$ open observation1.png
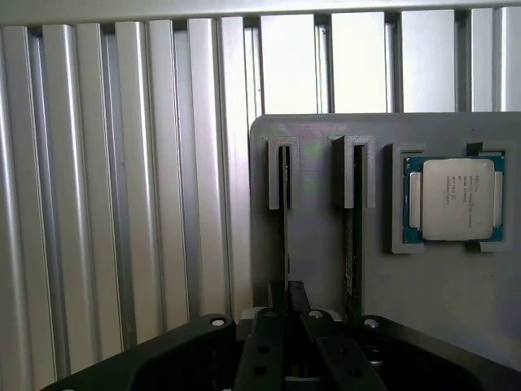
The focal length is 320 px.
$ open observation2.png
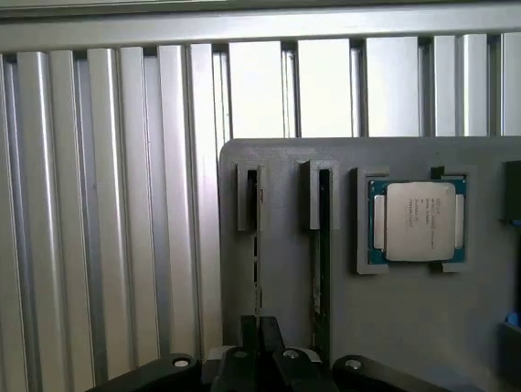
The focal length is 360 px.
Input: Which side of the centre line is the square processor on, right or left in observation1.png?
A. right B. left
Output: A
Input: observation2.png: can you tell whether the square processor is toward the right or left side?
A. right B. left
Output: A
